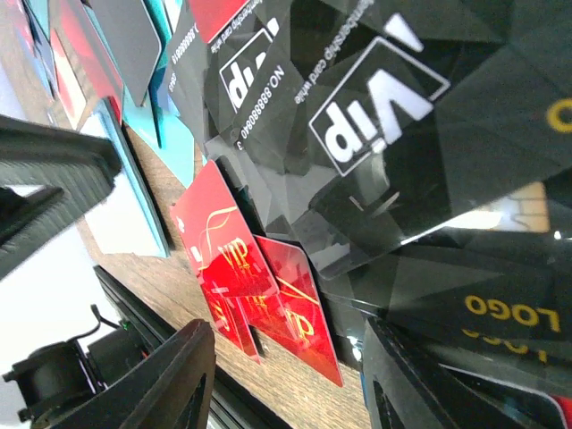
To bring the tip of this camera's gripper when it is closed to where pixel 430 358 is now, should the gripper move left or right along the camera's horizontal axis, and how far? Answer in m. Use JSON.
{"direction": "right", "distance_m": 0.028}

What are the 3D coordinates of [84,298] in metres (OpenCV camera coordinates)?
(-0.416, 0.174, 0.720)

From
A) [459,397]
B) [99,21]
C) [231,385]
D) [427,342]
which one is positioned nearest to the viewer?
[459,397]

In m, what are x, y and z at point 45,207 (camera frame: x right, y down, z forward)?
(-0.092, -0.003, 0.133)

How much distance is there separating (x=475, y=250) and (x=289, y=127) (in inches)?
1.95

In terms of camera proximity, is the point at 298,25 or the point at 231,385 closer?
the point at 298,25

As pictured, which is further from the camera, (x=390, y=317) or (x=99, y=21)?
(x=99, y=21)

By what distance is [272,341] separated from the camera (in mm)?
164

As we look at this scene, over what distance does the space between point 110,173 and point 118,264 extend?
345 millimetres

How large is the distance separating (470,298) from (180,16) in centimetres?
11.2

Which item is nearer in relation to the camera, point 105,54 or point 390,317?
point 390,317

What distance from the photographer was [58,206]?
0.421 ft

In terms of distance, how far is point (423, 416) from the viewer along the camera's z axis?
0.06 metres

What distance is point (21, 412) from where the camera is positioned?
367 mm

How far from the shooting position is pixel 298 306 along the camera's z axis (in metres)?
0.12

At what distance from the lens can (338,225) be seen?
0.09 metres

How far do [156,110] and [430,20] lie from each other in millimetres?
135

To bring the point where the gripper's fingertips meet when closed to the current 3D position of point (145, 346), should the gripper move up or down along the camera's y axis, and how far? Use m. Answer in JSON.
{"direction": "down", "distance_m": 0.138}

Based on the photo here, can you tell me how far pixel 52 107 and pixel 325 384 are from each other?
0.40 metres

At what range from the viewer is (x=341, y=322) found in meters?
0.10

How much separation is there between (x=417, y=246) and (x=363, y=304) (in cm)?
2.9

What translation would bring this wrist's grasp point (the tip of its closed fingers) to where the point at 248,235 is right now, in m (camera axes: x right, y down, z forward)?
(-0.015, -0.027, 0.030)

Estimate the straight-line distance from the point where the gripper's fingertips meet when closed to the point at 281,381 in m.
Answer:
0.10

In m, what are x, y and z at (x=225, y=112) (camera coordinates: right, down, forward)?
(-0.018, -0.032, 0.109)

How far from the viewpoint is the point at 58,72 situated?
0.28 meters

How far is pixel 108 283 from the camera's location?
63.0 centimetres

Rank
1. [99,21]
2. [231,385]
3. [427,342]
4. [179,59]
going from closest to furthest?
[427,342] → [179,59] → [99,21] → [231,385]
